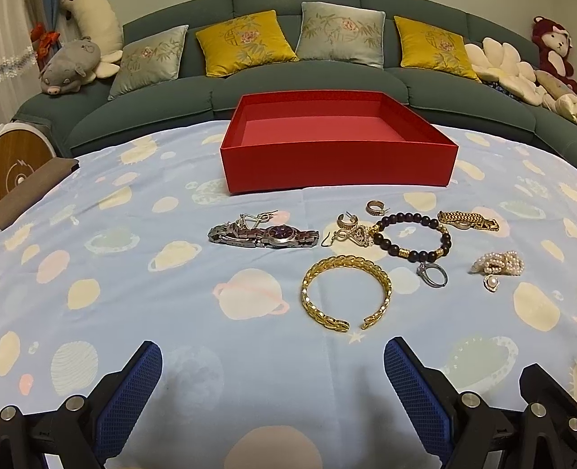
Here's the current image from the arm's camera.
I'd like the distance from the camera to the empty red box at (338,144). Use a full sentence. The empty red box at (338,144) sits 241 millimeters from the camera.
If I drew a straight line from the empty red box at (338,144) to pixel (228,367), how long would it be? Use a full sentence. As the crow flies, the empty red box at (338,144) to pixel (228,367) is 202 millimeters.
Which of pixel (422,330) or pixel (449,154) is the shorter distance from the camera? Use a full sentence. In the depth comparison of pixel (422,330) and pixel (449,154), the closer one is pixel (422,330).
